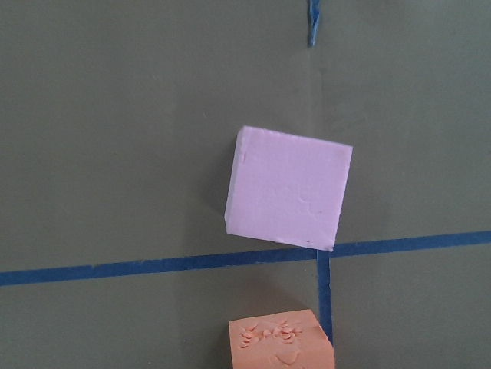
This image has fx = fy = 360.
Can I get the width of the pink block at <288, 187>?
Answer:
About 6.4 cm
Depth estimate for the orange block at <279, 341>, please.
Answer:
About 21.9 cm
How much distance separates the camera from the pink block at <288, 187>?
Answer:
About 19.6 cm
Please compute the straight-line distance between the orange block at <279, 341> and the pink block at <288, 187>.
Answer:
About 9.7 cm
